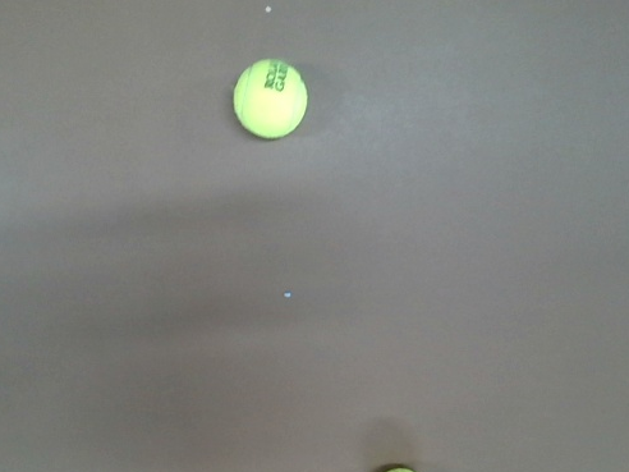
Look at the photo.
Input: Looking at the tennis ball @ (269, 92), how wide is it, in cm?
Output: Approximately 6.6 cm.
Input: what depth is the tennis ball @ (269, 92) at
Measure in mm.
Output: About 432 mm from the camera.
